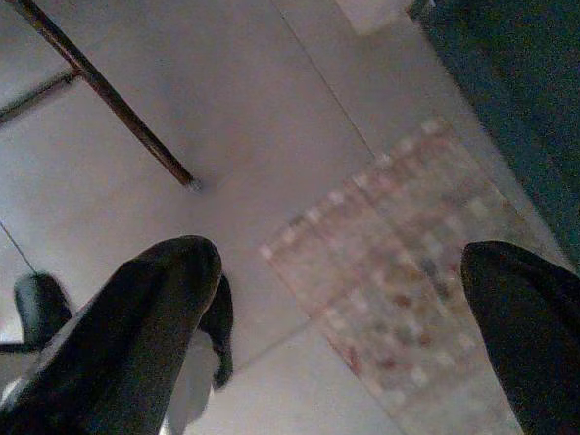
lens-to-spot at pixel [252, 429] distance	64 centimeters
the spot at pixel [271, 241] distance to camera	65 centimeters
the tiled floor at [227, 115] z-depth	63 centimeters
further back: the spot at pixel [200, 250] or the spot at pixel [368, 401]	the spot at pixel [368, 401]
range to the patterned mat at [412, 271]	66 centimeters
